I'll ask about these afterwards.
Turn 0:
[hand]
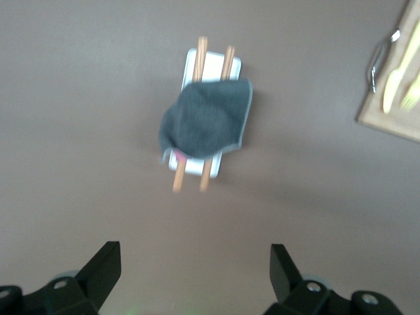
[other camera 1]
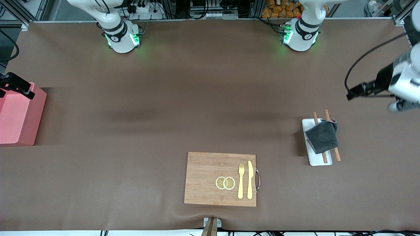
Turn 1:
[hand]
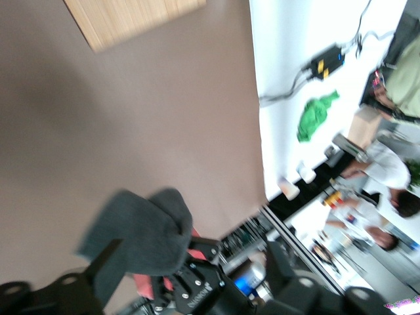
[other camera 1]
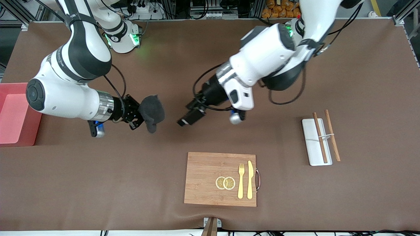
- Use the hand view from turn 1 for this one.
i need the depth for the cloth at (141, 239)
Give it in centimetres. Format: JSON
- {"answer_cm": 26.0}
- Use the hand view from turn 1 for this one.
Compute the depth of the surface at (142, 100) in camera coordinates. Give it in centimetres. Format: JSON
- {"answer_cm": 57.5}
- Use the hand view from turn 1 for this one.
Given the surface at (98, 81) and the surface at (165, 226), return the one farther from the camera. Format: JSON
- {"answer": "surface at (98, 81)"}
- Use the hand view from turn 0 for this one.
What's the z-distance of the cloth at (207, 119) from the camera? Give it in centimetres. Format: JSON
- {"answer_cm": 40.3}
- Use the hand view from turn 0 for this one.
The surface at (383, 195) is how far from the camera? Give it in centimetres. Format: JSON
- {"answer_cm": 55.9}
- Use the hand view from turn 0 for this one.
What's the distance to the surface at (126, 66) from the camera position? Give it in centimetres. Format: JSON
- {"answer_cm": 50.1}
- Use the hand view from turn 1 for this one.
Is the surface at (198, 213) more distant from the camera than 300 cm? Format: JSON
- {"answer": false}
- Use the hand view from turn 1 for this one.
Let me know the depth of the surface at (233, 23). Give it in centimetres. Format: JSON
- {"answer_cm": 58.2}
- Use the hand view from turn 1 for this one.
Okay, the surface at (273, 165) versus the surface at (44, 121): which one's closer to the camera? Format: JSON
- {"answer": "surface at (44, 121)"}
